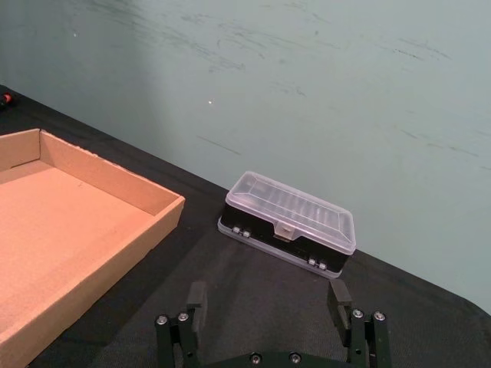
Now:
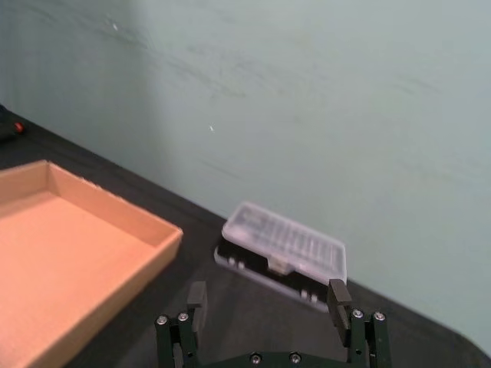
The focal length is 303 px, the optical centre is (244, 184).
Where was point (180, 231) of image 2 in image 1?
[182, 198]
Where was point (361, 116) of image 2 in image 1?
[365, 84]
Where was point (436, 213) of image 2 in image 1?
[442, 184]
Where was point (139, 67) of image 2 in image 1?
[132, 39]
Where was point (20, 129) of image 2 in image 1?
[9, 99]
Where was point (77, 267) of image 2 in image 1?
[75, 235]
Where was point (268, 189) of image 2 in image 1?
[269, 164]
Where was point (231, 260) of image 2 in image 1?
[235, 228]
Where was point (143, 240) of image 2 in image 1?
[143, 209]
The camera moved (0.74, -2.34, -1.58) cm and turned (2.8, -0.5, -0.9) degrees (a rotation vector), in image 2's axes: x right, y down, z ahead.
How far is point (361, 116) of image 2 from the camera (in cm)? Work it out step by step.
In image 1: (365, 84)
Lens distortion: small
With the camera's turn undone = (365, 84) rotated by (-2.8, 0.5, 0.9) degrees = (368, 102)
Shift in y = 102 − 116 = -14 px
Pixels from centre = 102 − 184 = -82 px
Depth = (focal length × move down − pixels from centre × move ahead) ÷ shift = (303 × (-2.34) − (-82) × (-1.58)) ÷ (-14) = (-709.02 − 129.56) ÷ (-14) = -838.58 ÷ (-14) = 59.9 cm
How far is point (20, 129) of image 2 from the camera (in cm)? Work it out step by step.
In image 1: (9, 99)
Lens distortion: small
With the camera's turn undone = (9, 99) rotated by (-2.8, 0.5, 0.9) degrees = (17, 112)
Shift in y = 112 − 129 = -17 px
Pixels from centre = 112 − 184 = -72 px
Depth = (focal length × move down − pixels from centre × move ahead) ÷ shift = (303 × (-2.34) − (-72) × (-1.58)) ÷ (-17) = (-709.02 − 113.76) ÷ (-17) = -822.78 ÷ (-17) = 48.4 cm
